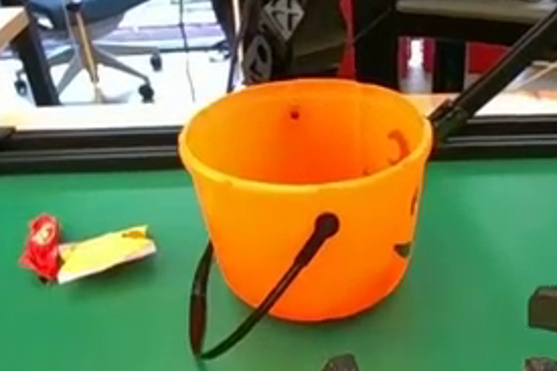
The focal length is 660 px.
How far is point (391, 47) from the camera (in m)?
1.022
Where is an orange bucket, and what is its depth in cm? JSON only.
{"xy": [306, 149], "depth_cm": 56.1}
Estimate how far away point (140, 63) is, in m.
3.185
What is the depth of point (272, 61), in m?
0.609
